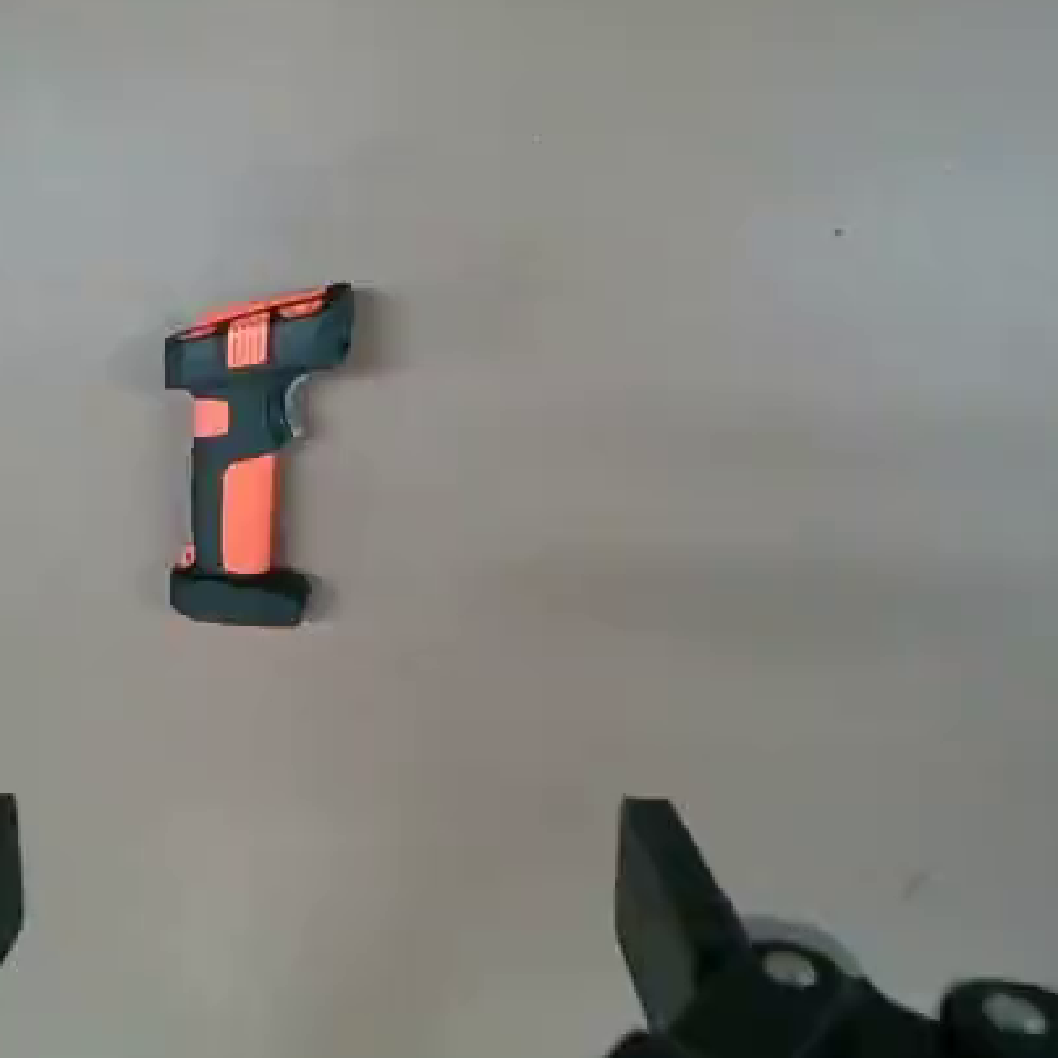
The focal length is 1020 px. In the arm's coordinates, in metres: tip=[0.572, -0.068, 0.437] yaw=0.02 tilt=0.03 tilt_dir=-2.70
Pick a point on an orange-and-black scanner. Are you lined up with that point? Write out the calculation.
Orange-and-black scanner: pixel (244, 357)
Where the gripper would land: (396, 468)
Gap right in the image ≈ -0.077 m
Gap up in the image ≈ 0.065 m
Image right, in the arm's axes = (cos(yaw), sin(yaw)) = (cos(0.02), sin(0.02)) = (1.000, 0.020)
Image up, in the arm's axes = (-sin(yaw), cos(yaw)) = (-0.020, 1.000)
Move = gap right * image right + gap up * image up = -0.077 * (1.000, 0.020) + 0.065 * (-0.020, 1.000) = (-0.078, 0.063) m
New position = tip + move = (0.572, -0.068) + (-0.078, 0.063) = (0.494, -0.005) m
Length of the move = sqrt((-0.078)^2 + 0.063^2) = 0.100 m
Lined up (within 0.02 m)? 0.100 >= 0.02, so no
